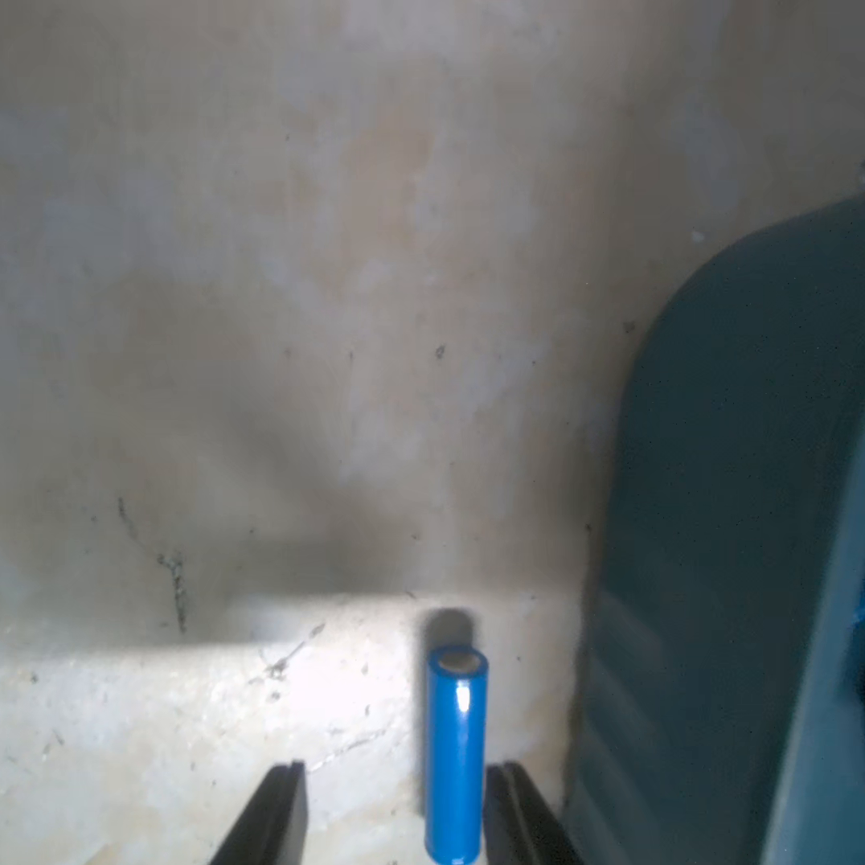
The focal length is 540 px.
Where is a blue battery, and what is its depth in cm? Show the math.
Position in the image: (457, 752)
Edges: (424, 757), (484, 757)
Apparent size = 484 − 424 = 60 px
Physical size ≈ 1.4 cm
Distance from the camera = focal length × physical size / apparent size = 540 × 1.4 / 60 = 12.6 cm
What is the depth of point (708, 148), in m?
0.116
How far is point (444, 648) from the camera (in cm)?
12.8
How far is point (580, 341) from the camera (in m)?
0.119
